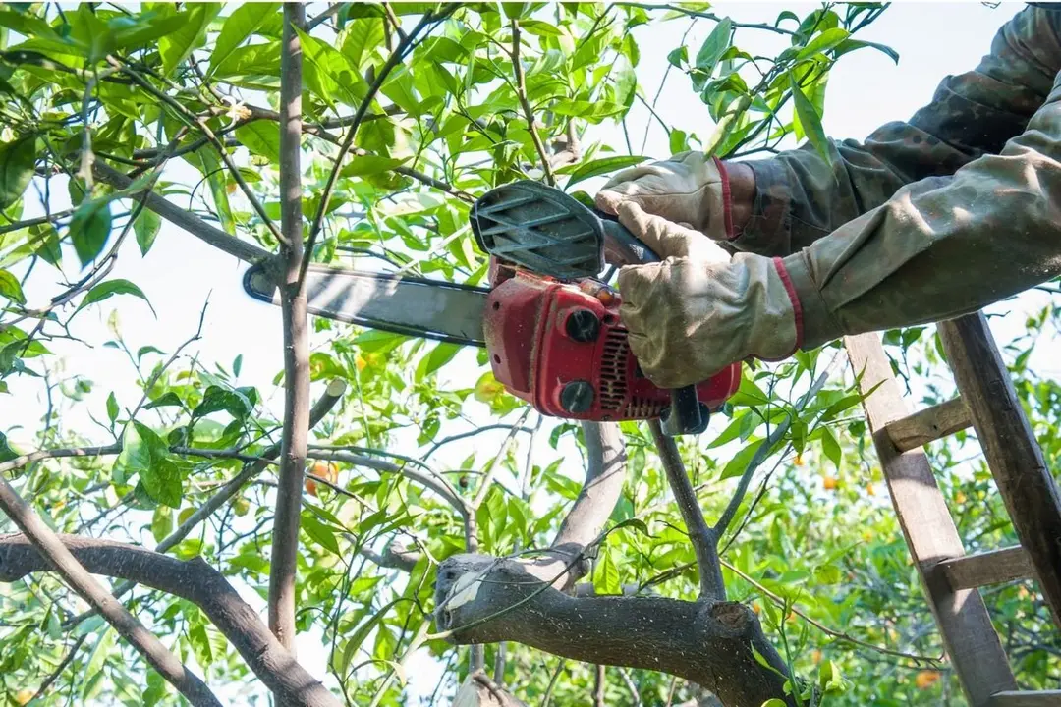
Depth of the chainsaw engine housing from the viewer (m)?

1.55 metres.

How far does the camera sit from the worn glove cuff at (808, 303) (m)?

1.44 metres.

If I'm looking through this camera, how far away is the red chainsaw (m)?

1.56 metres.

